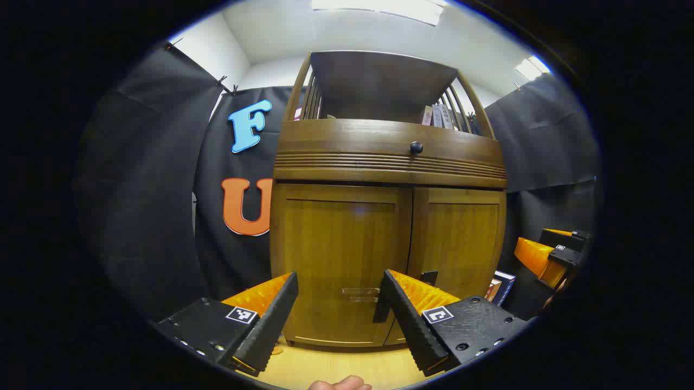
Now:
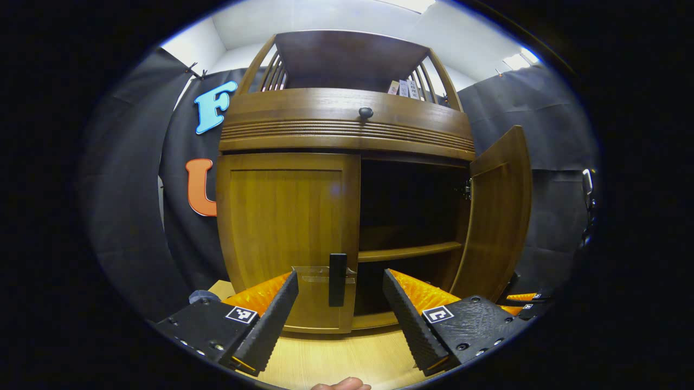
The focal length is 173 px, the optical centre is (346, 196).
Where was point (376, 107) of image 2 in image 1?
[423, 141]
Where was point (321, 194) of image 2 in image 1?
[376, 225]
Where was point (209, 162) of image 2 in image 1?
[246, 182]
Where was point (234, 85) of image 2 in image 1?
[269, 105]
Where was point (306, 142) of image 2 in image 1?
[363, 176]
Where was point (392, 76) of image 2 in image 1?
[424, 99]
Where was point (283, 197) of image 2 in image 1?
[340, 228]
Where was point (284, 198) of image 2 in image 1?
[341, 228]
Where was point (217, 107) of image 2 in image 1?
[252, 126]
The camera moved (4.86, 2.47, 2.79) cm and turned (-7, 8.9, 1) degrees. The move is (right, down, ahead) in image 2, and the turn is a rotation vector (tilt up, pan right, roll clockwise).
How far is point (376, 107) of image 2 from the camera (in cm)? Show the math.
Same point in image 1: (423, 141)
Lens distortion: too large to triangulate
Depth by eye ≈ 29.6 cm
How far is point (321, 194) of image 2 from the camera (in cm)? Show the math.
Same point in image 1: (376, 225)
Lens distortion: small
With the camera's turn undone = (376, 225) rotated by (7, -8.9, -1) degrees = (349, 203)
Disparity in x = 349 - 321 = 28 px
Pixels from centre = 349 - 346 = 3 px
Depth = (focal length × move right - pixels from centre × move ahead) / disparity = (173 × 4.86 - 3 × 2.79) / 28 = (840.78 - 8.37) / 28 = 832.41 / 28 = 29.7 cm
